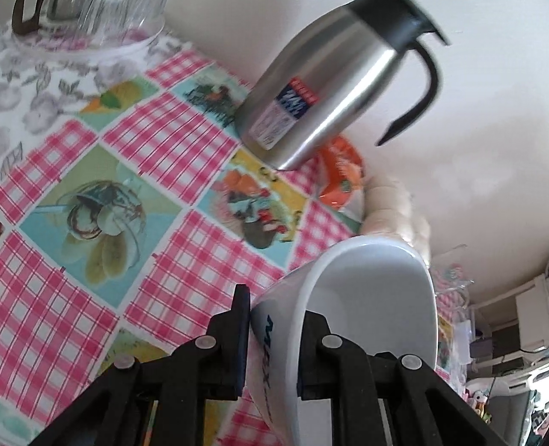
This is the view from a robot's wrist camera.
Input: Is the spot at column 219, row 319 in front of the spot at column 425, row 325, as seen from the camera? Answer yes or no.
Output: yes
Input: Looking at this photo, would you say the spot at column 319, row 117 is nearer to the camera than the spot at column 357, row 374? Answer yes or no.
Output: no
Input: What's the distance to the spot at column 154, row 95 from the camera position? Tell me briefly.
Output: Estimated at 28.2 cm.
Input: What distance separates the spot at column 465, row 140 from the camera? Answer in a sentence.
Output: It's roughly 38.2 cm from the lens.
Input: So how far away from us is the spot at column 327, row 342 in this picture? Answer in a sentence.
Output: The depth is 8.0 cm.
